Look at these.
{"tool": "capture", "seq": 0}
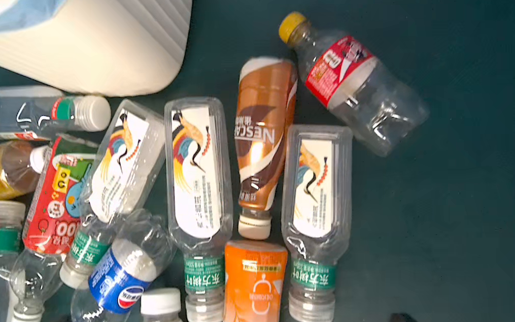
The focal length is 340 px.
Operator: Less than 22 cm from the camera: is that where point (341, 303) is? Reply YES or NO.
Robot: NO.
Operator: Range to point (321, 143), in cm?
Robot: 30.2
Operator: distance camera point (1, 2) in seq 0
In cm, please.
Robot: 19.7
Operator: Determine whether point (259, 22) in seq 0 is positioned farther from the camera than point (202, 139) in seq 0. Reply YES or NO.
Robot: YES.
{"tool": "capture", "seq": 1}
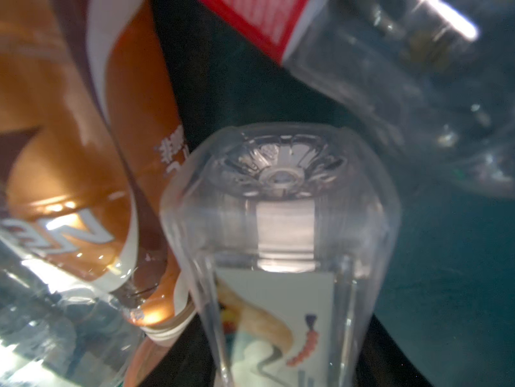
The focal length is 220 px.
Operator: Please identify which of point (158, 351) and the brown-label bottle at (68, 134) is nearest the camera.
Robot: brown-label bottle at (68, 134)
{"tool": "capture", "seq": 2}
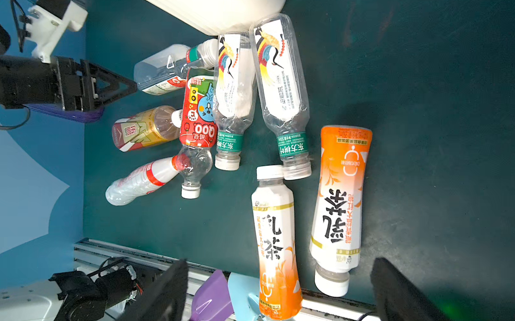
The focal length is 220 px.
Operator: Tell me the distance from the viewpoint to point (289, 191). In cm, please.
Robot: 30.5
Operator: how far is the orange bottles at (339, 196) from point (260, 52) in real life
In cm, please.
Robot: 19.4
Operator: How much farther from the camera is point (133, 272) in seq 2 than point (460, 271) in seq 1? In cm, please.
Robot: 40.8
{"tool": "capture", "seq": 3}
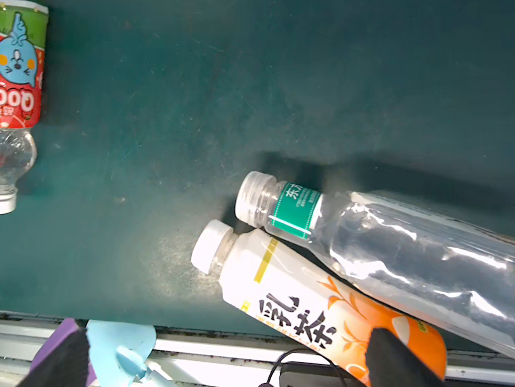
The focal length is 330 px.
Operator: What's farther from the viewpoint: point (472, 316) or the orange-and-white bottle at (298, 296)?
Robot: orange-and-white bottle at (298, 296)
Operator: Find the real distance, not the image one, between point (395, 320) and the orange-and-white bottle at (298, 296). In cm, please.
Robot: 7.0
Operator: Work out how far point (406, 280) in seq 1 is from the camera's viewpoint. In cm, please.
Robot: 12.6
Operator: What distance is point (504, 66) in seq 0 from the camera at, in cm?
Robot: 33.6
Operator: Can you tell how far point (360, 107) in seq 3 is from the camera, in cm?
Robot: 26.1
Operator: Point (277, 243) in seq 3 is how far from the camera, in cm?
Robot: 26.3
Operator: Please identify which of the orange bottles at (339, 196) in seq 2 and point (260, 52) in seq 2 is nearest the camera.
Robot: orange bottles at (339, 196) in seq 2
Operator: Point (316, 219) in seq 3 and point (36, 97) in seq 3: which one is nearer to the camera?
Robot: point (316, 219) in seq 3
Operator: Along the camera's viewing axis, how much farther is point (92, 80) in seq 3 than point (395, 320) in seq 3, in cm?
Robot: 5.8
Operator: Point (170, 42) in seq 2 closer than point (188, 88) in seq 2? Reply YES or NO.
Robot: NO.
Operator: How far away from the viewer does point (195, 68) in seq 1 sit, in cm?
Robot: 9.0
